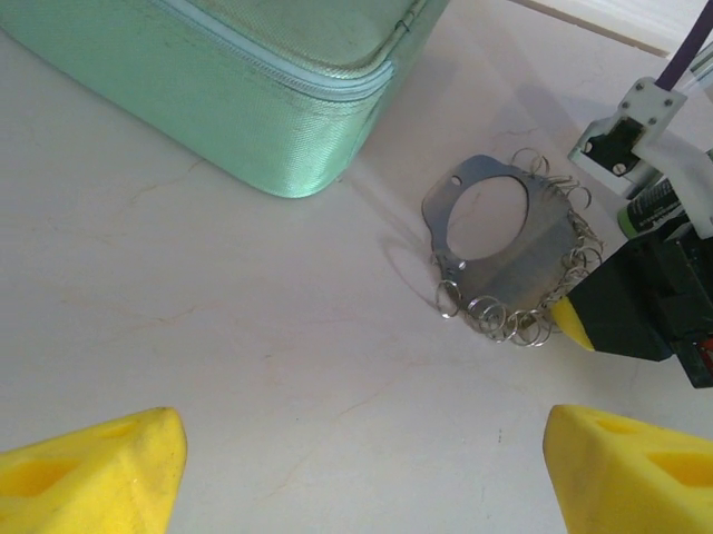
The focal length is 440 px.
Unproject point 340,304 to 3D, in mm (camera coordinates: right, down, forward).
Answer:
(-9, 21, 241)

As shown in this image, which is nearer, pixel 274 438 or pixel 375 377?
pixel 274 438

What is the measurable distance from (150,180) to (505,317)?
22.6cm

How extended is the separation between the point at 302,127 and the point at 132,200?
0.095m

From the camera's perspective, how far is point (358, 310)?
0.799 ft

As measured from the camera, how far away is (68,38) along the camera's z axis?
0.216m

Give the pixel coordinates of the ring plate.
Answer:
(529, 279)

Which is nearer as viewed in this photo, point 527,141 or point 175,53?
point 175,53

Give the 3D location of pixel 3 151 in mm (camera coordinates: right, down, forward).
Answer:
(-170, -55, 208)

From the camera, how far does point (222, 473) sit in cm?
18.2

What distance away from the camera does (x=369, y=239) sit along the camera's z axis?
270mm

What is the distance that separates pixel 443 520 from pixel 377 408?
0.060 meters

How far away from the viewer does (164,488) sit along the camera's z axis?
8.7cm

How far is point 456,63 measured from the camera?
1.335ft

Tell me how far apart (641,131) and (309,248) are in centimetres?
17.7

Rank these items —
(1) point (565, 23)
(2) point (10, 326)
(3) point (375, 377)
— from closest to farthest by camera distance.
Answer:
(2) point (10, 326)
(3) point (375, 377)
(1) point (565, 23)

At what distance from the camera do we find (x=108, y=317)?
193 mm

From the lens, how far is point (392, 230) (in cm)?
28.0
